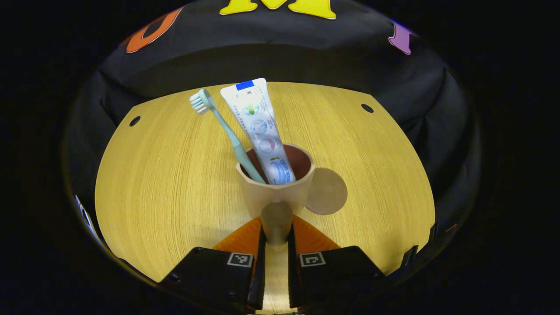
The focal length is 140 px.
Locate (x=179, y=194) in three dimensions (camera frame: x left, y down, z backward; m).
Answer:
(0.180, 0.068, -0.204)

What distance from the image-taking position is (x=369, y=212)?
0.701 feet

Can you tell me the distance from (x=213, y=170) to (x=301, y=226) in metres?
0.19

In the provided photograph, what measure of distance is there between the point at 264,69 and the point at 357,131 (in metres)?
0.35

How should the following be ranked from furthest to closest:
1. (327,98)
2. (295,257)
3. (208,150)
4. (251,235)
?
(327,98) > (208,150) > (251,235) > (295,257)

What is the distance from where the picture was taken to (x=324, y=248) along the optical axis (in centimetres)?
7.7

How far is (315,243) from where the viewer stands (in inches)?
3.32

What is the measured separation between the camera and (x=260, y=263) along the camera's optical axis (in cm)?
6.4

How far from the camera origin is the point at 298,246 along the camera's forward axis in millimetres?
82

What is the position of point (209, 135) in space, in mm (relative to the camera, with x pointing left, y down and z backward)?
(149, -65, -273)

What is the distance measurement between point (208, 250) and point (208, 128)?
28.8 centimetres

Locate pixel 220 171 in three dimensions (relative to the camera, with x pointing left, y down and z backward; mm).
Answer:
(103, 19, -235)

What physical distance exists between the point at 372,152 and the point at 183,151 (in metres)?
0.44

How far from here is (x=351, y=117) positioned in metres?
0.35

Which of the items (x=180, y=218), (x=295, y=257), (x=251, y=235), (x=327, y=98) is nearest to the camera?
(x=295, y=257)

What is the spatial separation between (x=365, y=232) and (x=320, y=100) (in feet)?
1.33

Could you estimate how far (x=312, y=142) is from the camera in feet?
0.94

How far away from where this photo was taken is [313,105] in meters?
0.36

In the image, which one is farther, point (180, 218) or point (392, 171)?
point (392, 171)

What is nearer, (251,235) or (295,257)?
(295,257)

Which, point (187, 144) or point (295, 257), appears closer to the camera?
point (295, 257)

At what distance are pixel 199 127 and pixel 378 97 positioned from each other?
0.70m

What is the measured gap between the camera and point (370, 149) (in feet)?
0.96
